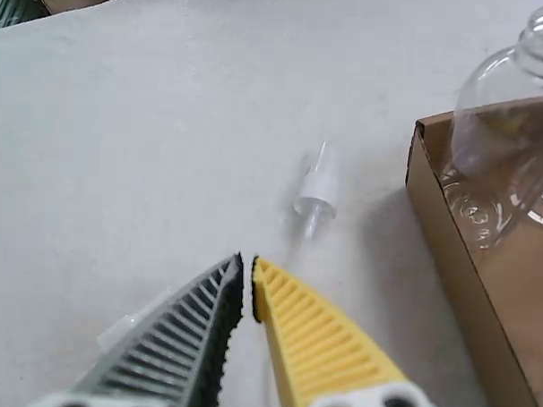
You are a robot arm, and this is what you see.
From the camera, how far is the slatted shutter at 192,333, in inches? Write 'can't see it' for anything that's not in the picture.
can't see it
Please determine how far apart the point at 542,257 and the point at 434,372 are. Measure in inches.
3.1 inches
